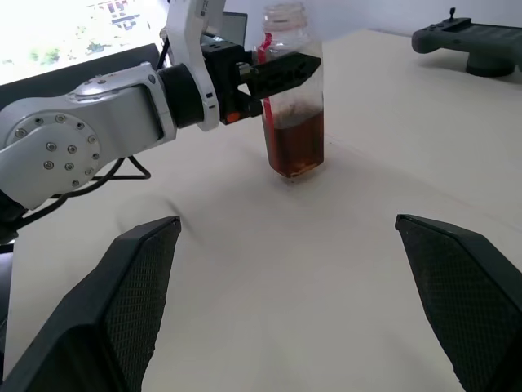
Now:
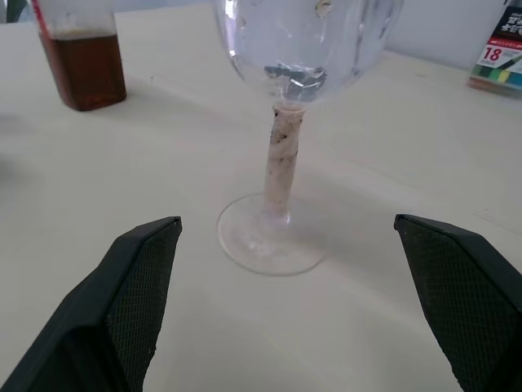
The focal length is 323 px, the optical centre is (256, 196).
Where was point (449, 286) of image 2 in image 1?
on the gripper
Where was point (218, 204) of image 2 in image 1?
hidden
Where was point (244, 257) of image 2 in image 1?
hidden
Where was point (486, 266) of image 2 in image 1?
on the gripper
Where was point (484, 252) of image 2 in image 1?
on the gripper
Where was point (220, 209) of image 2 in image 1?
hidden
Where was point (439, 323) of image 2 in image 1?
on the gripper
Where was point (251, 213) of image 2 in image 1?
hidden
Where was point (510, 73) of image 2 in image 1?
out of view
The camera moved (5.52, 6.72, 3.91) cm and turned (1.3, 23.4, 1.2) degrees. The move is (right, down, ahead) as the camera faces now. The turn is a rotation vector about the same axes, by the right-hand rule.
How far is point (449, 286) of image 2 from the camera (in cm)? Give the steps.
In image 1: it moves with the camera, so can't triangulate
Depth ≈ 7.5 cm
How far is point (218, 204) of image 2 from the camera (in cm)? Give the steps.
In image 1: hidden, so can't triangulate
Depth ≈ 20.5 cm
